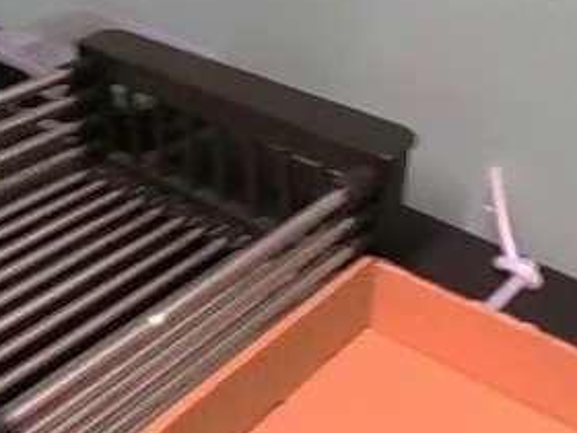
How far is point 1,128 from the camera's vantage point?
439mm

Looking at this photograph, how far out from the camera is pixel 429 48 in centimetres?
44.3

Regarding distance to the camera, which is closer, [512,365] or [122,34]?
[512,365]

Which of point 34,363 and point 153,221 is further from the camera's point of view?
point 153,221

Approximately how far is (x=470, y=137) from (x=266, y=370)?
0.193m

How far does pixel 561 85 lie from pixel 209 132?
0.597 feet

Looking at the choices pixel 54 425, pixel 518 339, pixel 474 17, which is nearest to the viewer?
pixel 54 425

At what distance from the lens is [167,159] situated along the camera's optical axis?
470 mm

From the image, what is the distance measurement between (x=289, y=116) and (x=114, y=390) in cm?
16.7

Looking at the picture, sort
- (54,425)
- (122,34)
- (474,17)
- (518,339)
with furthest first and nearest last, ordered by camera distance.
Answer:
(122,34) → (474,17) → (518,339) → (54,425)

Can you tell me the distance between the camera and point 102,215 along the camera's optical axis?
0.462 meters

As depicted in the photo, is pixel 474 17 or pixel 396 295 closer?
pixel 396 295

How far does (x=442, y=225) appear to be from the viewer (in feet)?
1.544

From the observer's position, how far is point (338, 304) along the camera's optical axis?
14.13 inches

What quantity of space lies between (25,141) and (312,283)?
0.200 metres

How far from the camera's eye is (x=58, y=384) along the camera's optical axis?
252 millimetres

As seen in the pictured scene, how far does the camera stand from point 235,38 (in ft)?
1.788

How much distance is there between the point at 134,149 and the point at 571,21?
0.248 m

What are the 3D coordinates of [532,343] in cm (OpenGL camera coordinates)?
(10.3, -5.4, -33.4)

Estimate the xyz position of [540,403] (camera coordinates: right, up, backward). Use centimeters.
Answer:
(11.0, -8.1, -34.2)

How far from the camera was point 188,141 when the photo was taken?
17.42 inches

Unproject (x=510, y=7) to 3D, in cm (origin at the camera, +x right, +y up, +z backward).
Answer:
(10.9, 10.2, -40.1)

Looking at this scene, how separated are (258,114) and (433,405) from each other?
16.0 cm
